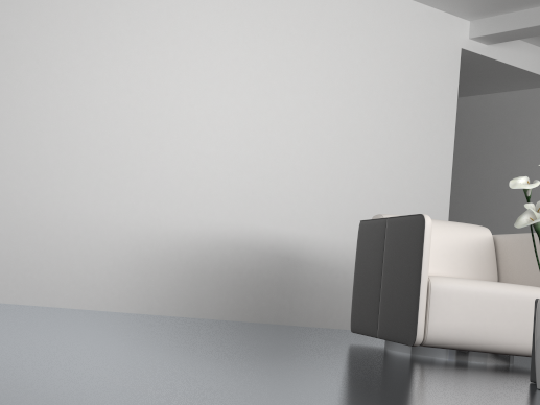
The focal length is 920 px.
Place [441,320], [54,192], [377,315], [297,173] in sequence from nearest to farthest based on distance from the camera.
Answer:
[441,320]
[377,315]
[54,192]
[297,173]

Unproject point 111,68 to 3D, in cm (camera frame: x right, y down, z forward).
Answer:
(-94, -80, 538)

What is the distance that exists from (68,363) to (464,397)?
3.74 ft

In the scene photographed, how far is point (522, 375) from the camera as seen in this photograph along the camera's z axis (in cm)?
393

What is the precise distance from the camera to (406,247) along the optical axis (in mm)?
4456

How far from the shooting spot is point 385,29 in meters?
6.84

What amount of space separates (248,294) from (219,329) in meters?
1.21

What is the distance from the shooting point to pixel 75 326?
150 inches

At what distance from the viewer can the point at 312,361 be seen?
3.38 meters

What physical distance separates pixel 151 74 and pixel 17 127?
0.95 meters

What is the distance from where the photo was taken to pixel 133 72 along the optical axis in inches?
216

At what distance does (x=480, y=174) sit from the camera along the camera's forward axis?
8.84 m

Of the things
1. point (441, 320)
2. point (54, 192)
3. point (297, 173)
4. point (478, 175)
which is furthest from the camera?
point (478, 175)

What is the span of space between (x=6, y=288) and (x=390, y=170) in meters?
3.07

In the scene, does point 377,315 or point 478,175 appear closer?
point 377,315

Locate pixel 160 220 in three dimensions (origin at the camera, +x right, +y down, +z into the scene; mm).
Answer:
(-671, 111, 5596)

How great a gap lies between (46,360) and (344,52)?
4.57 metres

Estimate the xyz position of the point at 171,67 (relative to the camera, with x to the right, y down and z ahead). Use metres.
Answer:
(-0.61, -0.84, 5.65)

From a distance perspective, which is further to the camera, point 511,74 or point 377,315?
point 511,74

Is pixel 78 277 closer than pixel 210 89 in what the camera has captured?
Yes

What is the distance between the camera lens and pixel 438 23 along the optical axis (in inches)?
284

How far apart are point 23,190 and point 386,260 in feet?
6.60

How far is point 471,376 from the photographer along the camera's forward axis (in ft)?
11.7
